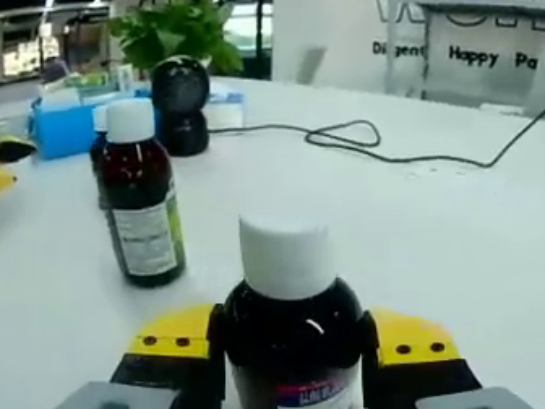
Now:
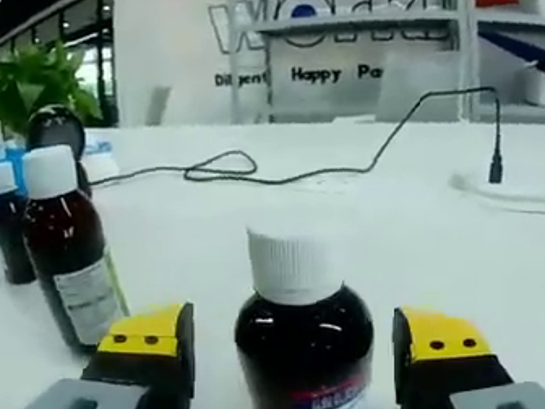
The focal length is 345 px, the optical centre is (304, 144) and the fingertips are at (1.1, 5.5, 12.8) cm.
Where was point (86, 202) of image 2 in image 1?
[161, 151]
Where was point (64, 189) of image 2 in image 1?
[139, 136]
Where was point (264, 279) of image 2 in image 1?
[253, 269]
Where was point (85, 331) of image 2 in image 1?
[135, 263]
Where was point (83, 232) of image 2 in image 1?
[151, 177]
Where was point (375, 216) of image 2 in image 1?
[473, 218]
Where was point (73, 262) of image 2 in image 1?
[137, 201]
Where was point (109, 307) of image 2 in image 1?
[160, 247]
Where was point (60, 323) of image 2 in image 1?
[117, 251]
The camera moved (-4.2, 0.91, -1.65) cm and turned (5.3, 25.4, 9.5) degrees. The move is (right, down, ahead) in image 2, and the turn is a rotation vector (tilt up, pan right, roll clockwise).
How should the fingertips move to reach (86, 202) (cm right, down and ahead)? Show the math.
Match in image 1: (161, 151)
Lens distortion: too large to triangulate
Depth ≈ 15.2 cm
Right of the camera ≈ -11.4 cm
Down from the camera ≈ 3.0 cm
From the fingertips = (right, down, depth) - fingertips = (-11.4, 3.0, 15.2) - (1.1, 5.5, 12.8) = (-12.5, -2.5, 2.4) cm
Between the fingers? no
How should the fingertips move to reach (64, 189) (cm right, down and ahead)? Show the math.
Match in image 1: (139, 136)
Lens distortion: too large to triangulate
Depth ≈ 13.8 cm
Right of the camera ≈ -11.8 cm
Down from the camera ≈ 2.2 cm
From the fingertips = (right, down, depth) - fingertips = (-11.8, 2.2, 13.8) - (1.1, 5.5, 12.8) = (-12.9, -3.3, 1.0) cm
Between the fingers? no
